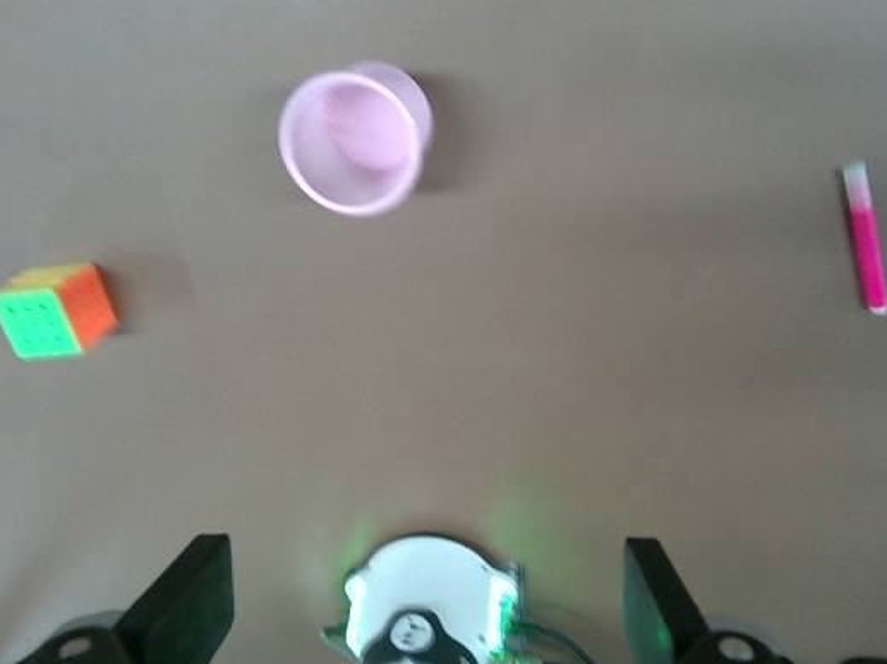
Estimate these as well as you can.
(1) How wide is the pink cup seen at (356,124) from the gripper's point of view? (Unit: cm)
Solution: approximately 9.1 cm
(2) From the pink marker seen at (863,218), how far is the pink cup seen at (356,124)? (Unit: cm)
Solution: approximately 40.1 cm
